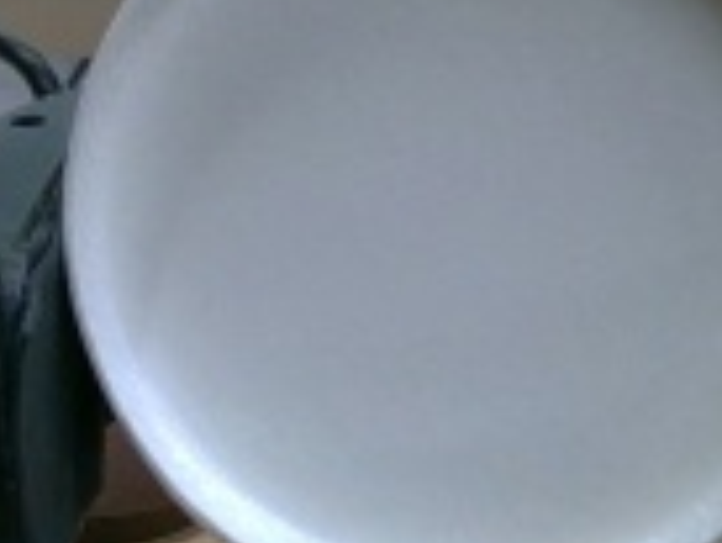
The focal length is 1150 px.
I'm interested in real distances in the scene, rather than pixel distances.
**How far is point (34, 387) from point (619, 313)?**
Around 4 cm.

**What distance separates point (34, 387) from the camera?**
I'd say 8 cm.

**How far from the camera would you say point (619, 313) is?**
9 cm.

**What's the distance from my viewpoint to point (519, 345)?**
About 9 cm from the camera.

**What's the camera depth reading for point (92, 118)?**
It's about 9 cm away.

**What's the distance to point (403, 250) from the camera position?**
9 cm.

